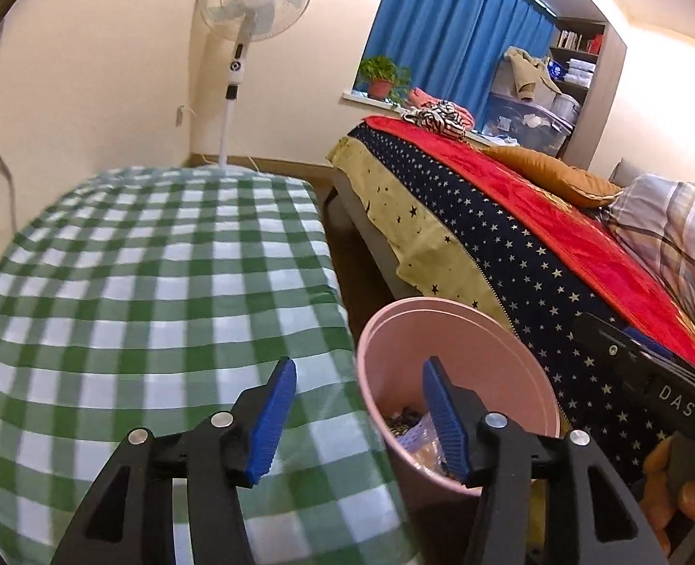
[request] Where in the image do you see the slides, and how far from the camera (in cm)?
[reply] Not in this picture
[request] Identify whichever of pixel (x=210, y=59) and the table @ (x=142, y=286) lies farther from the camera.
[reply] pixel (x=210, y=59)
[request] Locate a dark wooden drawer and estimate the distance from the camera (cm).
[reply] Not visible
